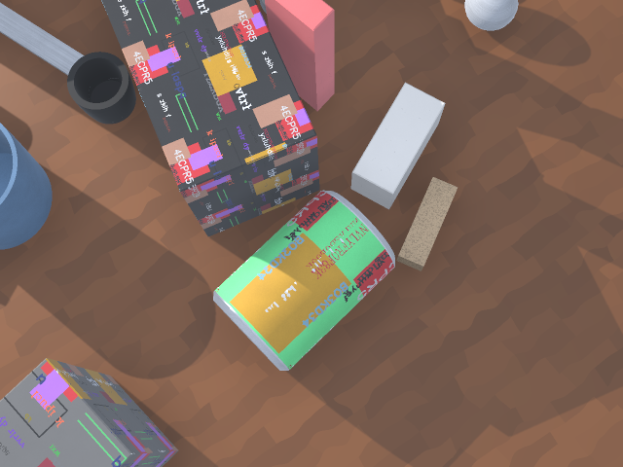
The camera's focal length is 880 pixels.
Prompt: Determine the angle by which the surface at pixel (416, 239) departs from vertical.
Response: Roughly 90°

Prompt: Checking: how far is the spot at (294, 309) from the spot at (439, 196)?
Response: Roughly 14.6 cm

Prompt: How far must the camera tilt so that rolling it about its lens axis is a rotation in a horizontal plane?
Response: Roughly 13°

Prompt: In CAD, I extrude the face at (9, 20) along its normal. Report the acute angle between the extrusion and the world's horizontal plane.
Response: Roughly 90°

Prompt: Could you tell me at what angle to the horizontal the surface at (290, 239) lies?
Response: Roughly 36°

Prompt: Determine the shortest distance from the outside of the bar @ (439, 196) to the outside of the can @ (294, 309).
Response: Roughly 0.8 cm

